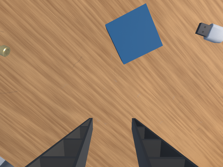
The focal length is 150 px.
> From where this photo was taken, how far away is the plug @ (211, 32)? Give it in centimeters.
about 17.1 centimeters
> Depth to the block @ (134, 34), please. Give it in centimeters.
about 14.2 centimeters
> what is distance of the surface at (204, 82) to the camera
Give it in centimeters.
about 19.5 centimeters
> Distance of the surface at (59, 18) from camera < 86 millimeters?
no
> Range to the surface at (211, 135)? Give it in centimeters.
about 21.3 centimeters
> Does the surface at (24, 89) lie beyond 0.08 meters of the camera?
yes
